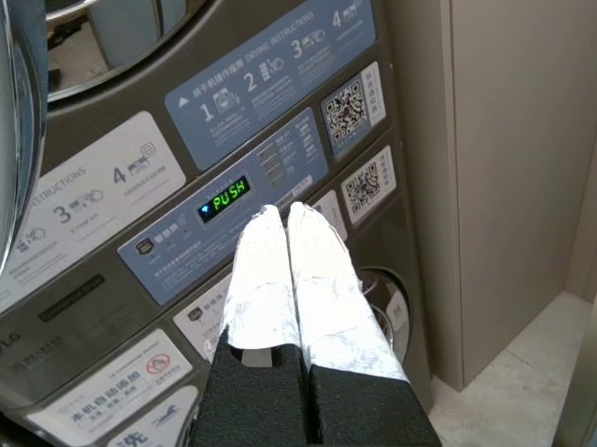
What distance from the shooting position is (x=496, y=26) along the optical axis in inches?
28.81

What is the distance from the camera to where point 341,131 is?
2.064 feet

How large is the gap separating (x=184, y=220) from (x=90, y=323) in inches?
6.13

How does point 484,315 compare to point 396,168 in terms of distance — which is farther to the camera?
point 484,315

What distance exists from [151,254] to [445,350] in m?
0.979

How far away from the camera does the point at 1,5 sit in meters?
0.097

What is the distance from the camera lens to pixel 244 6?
45.8cm

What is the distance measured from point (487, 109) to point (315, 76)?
1.323 ft

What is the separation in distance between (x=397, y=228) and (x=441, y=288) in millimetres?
314

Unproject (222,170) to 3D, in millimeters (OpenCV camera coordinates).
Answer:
(-85, -59, 518)

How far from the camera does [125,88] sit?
1.344 ft

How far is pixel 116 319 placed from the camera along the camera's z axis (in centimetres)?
51.7

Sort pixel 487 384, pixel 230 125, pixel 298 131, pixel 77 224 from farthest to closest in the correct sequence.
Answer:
pixel 487 384, pixel 298 131, pixel 230 125, pixel 77 224

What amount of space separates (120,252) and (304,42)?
12.01 inches

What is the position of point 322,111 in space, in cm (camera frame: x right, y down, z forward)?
(2.7, -13.8, 59.0)

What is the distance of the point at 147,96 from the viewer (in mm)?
426

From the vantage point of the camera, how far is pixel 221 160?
0.513 m

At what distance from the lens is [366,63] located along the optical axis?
61.5cm

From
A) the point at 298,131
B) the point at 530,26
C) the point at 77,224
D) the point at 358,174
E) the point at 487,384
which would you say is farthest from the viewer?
the point at 487,384

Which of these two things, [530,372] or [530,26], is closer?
[530,26]

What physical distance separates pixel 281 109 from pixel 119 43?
203 millimetres

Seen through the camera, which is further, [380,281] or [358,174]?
[380,281]

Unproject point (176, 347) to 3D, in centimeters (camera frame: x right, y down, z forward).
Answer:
(-16.0, 16.2, 59.7)
